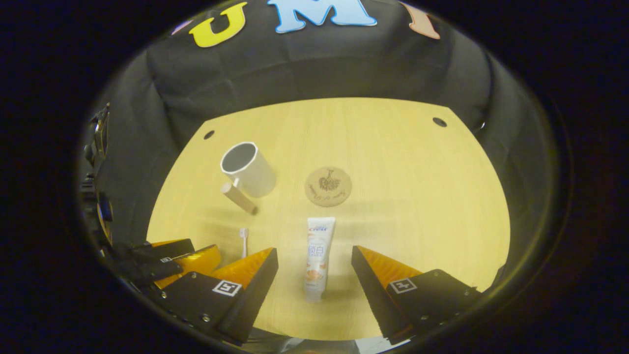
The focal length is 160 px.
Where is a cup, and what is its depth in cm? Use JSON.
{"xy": [245, 167], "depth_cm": 23.8}
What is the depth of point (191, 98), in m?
0.54
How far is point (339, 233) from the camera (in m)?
0.25
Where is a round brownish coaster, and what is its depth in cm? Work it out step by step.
Pixel: (328, 182)
Endpoints: (304, 186), (351, 186)
Span in pixels = 351 - 304 = 47 px
Real span: about 8.8 cm
Depth = focal length * real span / span in pixels = 160 * 8.8 / 47 = 30.0 cm
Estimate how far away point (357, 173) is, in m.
0.31
